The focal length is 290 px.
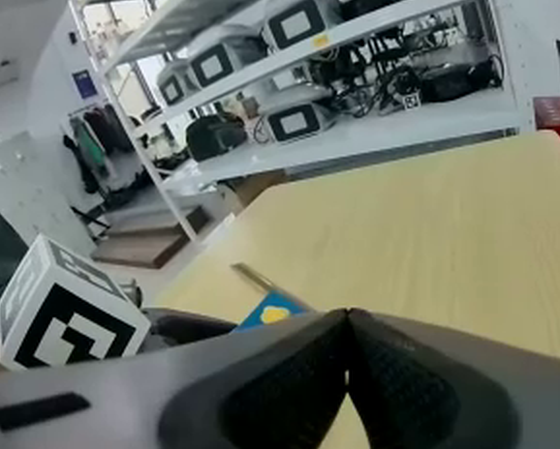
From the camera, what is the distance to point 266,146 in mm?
1506

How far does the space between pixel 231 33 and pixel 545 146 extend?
125.0 centimetres

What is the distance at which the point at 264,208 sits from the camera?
592mm

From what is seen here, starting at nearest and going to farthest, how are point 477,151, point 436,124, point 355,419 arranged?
point 355,419 < point 477,151 < point 436,124

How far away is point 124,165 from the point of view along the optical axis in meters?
4.50

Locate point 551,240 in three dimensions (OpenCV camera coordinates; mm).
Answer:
(234, 25, 192)

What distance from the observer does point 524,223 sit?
0.23 metres

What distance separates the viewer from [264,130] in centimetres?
141.8

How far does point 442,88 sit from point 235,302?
1090mm

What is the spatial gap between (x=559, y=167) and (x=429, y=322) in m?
0.26

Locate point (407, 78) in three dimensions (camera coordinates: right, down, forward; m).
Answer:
(0.501, -0.586, 1.005)

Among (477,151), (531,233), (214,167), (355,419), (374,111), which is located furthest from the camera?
(214,167)

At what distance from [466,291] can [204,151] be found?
5.990 feet

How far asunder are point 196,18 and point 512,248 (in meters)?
1.75

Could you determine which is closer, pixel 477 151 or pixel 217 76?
pixel 477 151

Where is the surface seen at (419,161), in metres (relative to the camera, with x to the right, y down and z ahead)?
(0.226, -0.099, 0.435)

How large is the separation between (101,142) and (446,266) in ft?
16.10

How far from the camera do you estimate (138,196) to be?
14.024 feet

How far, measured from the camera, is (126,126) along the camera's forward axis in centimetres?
166.6

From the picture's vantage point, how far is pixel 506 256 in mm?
212

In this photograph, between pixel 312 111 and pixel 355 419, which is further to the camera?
pixel 312 111

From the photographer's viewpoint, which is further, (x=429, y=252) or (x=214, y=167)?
(x=214, y=167)

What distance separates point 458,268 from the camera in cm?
23.5
